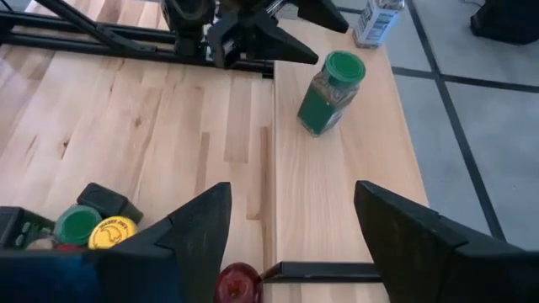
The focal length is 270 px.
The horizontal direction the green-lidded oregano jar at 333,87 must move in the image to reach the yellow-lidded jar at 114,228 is left.
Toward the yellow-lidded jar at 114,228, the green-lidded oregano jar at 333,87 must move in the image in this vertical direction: down.
